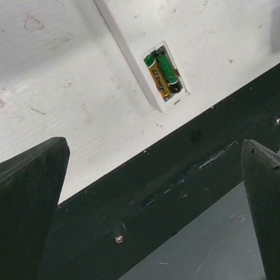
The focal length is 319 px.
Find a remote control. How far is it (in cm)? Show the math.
Location: (129, 9)
Opposite edges: (111, 32), (156, 8)
Size in pixels = √((156 − 111)² + (32 − 8)²) = 51 px
Actual size ≈ 3.7 cm
Depth = focal length × actual size / size in pixels = 319 × 3.7 / 51 = 23.1 cm
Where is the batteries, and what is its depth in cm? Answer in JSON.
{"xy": [163, 73], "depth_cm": 26.5}
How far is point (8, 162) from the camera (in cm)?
10.9
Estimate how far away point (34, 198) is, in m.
0.114
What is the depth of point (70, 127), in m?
0.255
